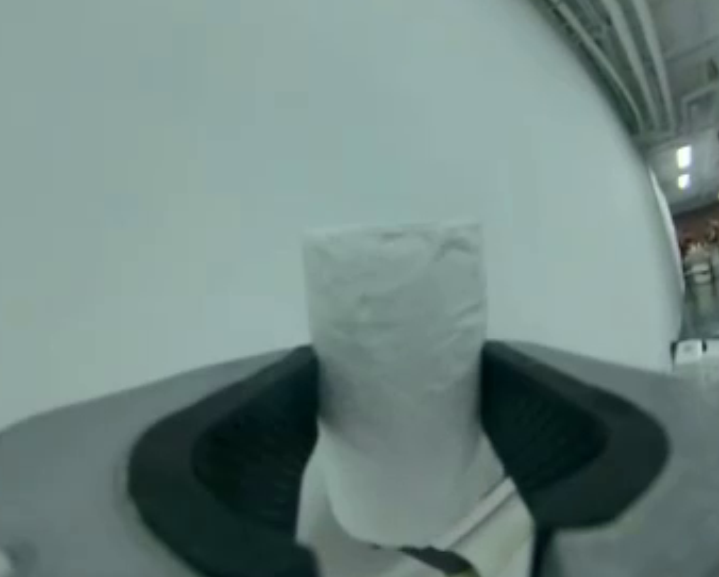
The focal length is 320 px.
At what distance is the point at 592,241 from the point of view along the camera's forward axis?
0.707 m

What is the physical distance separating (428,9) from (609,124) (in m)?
1.770

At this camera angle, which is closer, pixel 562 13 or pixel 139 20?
pixel 139 20

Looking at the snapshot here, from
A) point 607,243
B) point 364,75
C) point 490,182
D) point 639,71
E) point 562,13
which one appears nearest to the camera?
point 364,75

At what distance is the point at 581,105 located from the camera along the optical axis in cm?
98.9

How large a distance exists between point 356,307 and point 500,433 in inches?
2.12

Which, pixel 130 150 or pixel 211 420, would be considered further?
pixel 130 150

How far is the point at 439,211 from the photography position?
12.70 inches

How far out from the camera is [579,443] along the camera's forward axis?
2.18 inches

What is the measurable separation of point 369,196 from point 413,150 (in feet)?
0.303

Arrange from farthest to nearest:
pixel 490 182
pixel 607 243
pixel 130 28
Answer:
pixel 607 243 > pixel 490 182 > pixel 130 28

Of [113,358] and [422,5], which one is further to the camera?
[422,5]

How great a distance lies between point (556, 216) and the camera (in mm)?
551

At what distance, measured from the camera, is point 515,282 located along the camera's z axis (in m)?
0.412

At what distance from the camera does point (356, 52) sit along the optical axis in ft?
0.883

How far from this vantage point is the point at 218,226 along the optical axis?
0.616 feet

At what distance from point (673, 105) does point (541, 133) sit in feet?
10.247

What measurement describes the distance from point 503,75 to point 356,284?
2.200 ft

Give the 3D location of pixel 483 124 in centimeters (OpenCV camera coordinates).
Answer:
(19.1, -24.1, 41.9)

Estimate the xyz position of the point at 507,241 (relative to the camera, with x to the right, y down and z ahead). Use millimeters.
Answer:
(201, -57, 411)

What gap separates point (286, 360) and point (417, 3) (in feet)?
1.761

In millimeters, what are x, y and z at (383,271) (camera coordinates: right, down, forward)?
(6, -4, 77)

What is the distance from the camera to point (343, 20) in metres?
0.262
